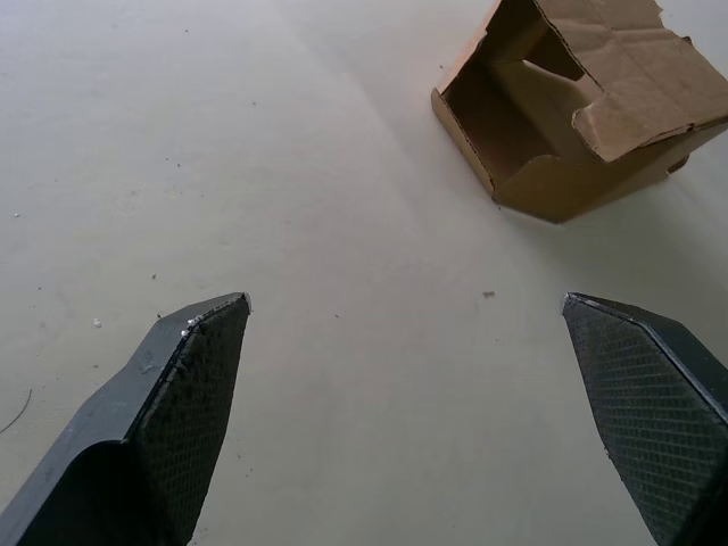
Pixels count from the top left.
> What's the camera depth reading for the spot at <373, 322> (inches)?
5.8
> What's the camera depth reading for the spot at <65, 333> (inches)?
4.6
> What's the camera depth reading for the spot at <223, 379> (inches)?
3.3
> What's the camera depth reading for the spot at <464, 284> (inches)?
6.7
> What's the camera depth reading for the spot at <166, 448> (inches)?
2.4
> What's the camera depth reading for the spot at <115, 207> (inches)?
5.4
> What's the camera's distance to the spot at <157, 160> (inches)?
5.9
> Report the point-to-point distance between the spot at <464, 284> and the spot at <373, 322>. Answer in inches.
1.7
